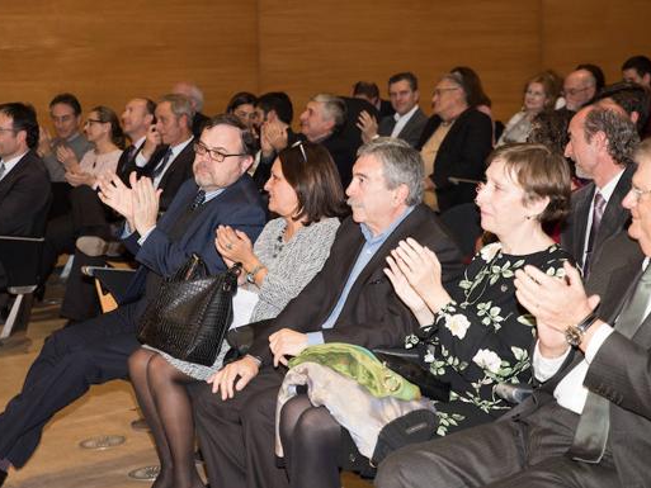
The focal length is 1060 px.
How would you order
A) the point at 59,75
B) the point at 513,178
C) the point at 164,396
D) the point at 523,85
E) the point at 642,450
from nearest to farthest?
1. the point at 642,450
2. the point at 513,178
3. the point at 164,396
4. the point at 59,75
5. the point at 523,85

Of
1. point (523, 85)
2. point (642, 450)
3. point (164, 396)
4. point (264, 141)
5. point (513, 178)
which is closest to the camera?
point (642, 450)

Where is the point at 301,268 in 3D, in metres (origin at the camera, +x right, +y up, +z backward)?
(-0.09, -0.09, -3.81)

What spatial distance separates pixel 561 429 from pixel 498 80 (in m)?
8.66

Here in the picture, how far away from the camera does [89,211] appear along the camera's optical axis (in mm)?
6400

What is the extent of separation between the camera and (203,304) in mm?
3610

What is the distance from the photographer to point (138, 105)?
283 inches

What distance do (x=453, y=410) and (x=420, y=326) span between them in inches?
12.8

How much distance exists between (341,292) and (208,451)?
2.41ft

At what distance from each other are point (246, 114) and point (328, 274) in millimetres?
4547

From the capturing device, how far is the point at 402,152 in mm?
3557

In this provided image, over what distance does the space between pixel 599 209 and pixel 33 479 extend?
8.01 ft

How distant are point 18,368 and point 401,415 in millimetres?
3542

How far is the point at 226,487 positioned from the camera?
367 cm

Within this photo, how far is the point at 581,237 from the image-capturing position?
3856 mm

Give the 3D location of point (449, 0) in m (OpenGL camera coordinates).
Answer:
(1.26, 2.46, -10.71)

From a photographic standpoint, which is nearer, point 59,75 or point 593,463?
point 593,463

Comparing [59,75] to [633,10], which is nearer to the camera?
[59,75]

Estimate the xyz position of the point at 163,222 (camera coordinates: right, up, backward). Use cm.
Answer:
(-69, 9, -450)

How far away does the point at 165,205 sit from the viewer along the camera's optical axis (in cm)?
581

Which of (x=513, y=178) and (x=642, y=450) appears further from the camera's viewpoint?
(x=513, y=178)

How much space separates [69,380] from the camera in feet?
13.3

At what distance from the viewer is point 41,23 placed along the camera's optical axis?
9139 mm
